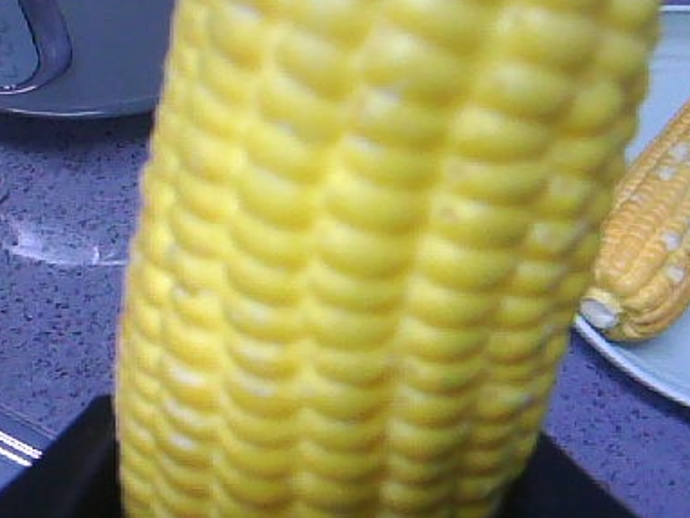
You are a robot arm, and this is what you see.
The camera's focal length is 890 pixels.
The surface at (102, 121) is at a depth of 39 centimetres.
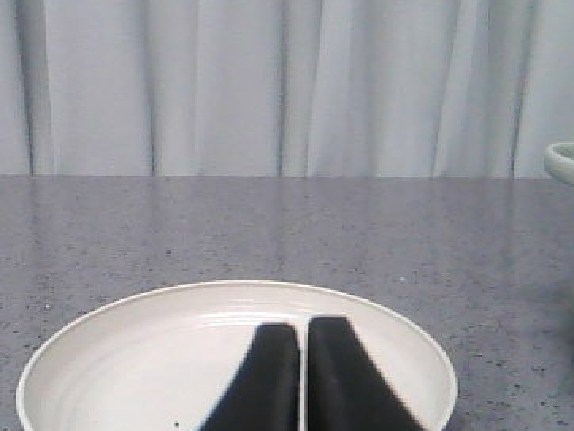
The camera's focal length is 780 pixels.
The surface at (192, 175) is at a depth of 80 centimetres.
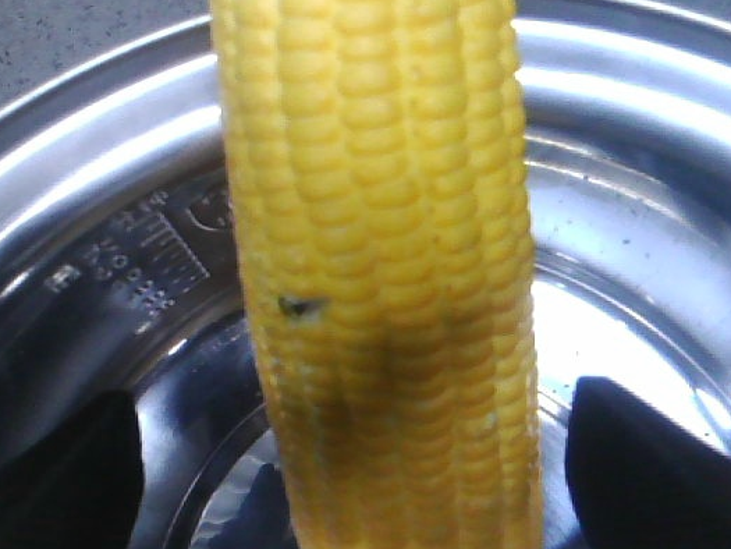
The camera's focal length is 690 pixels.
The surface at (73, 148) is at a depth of 12 centimetres.
